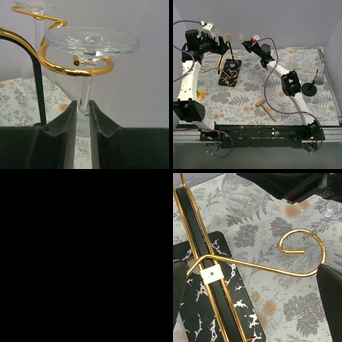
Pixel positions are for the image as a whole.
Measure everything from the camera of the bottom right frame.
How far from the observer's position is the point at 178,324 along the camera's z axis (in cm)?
45.8

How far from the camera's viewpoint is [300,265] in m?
0.533

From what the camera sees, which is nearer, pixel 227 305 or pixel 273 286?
pixel 227 305

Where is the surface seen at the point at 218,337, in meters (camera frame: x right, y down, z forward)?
(-0.077, 0.154, 0.443)

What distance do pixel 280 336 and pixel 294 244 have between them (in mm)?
211

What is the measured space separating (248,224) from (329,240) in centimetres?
20.6

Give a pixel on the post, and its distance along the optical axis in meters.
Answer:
(198,234), 0.229 meters

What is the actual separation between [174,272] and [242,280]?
1.234ft

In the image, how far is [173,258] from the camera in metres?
0.478

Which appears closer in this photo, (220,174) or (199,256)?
(199,256)

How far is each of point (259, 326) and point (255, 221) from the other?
9.60 inches

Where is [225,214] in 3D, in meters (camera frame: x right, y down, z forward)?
(-0.079, -0.108, 0.550)

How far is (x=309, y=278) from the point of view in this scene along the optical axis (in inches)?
20.66

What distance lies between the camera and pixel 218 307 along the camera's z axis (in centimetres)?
21.7

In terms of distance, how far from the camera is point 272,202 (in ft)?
1.895

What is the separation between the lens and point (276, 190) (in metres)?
0.331

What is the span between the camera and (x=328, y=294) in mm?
131
